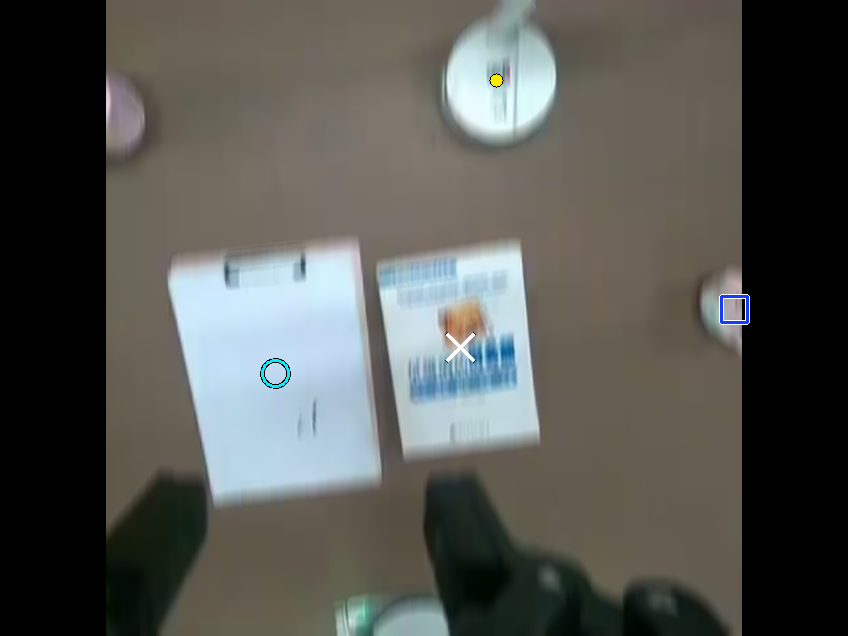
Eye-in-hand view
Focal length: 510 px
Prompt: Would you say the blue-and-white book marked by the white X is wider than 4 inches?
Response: yep

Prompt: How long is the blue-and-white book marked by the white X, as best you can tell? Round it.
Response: around 10 inches

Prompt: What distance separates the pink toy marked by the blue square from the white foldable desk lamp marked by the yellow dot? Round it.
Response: around 14 inches

